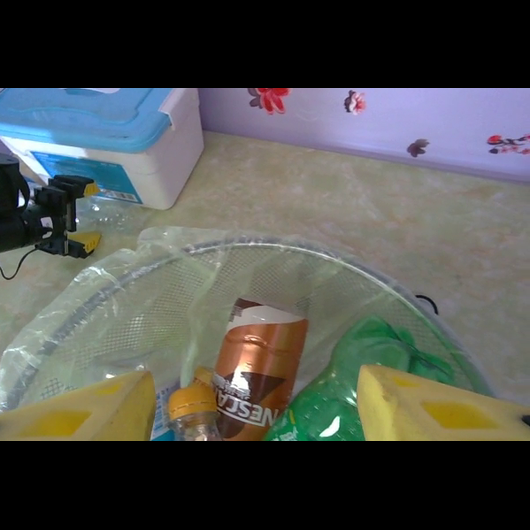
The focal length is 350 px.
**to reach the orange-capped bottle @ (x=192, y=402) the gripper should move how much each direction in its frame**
1.5 inches left, then 4.0 inches down, then 3.3 inches forward

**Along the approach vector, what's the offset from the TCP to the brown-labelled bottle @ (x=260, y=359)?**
4.2 inches

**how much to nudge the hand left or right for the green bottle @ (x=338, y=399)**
1.8 inches right

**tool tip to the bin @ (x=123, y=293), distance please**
5.9 inches

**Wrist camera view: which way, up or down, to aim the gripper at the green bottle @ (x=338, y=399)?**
Down

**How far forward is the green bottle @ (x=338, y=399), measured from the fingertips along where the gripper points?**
2.4 inches

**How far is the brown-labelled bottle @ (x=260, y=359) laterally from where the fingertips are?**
0.2 inches right

